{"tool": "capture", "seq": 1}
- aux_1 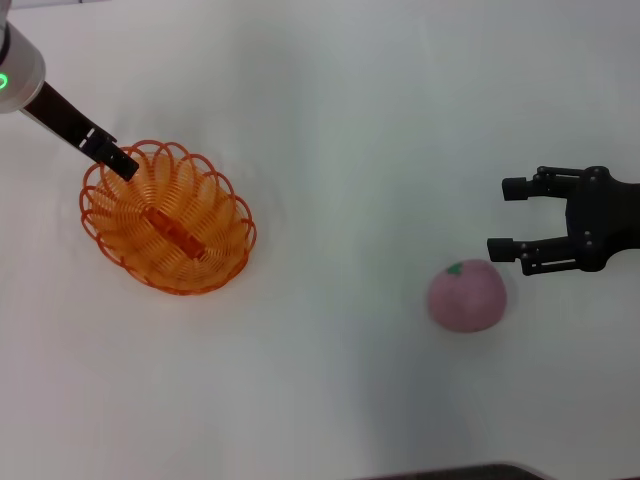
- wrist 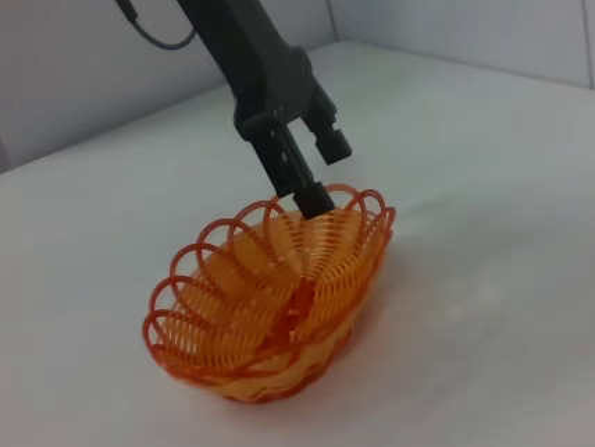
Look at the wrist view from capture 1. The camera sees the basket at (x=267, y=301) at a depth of 48 cm.
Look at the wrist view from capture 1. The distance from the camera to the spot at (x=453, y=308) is 45 cm.
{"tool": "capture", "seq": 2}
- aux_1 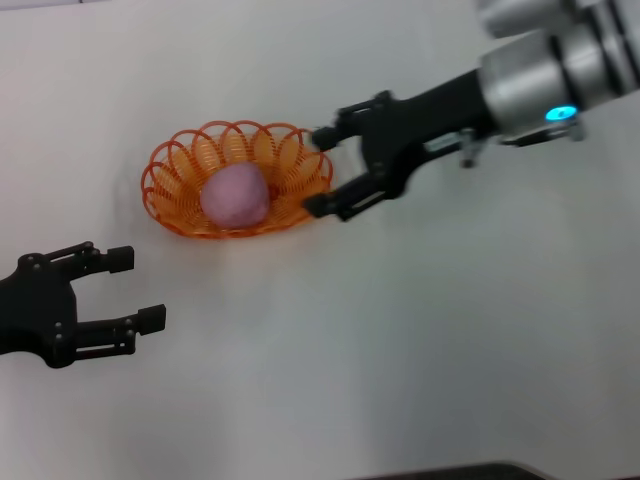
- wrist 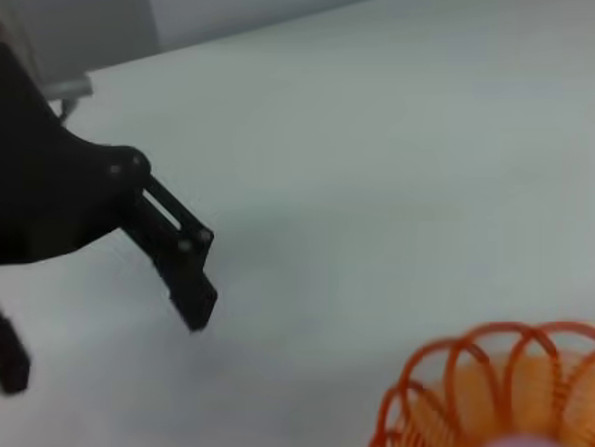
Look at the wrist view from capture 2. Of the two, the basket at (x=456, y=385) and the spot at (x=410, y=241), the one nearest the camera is the basket at (x=456, y=385).
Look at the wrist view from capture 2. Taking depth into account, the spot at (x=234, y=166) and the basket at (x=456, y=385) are 27 cm apart.
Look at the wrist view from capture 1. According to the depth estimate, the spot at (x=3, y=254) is 68 cm from the camera.
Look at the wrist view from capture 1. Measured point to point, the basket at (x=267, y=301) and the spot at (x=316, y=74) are 46 cm apart.
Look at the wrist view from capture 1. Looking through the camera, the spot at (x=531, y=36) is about 71 cm away.
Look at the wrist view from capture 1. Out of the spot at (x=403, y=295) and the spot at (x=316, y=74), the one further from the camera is the spot at (x=316, y=74).
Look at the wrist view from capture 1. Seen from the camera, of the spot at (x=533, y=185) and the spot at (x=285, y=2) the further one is the spot at (x=285, y=2).
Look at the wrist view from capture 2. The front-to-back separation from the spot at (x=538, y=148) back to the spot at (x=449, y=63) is 11 cm.
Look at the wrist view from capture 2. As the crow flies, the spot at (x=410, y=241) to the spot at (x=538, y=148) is 12 cm.
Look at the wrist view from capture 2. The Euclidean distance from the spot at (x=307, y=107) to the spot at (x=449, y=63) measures 11 cm.
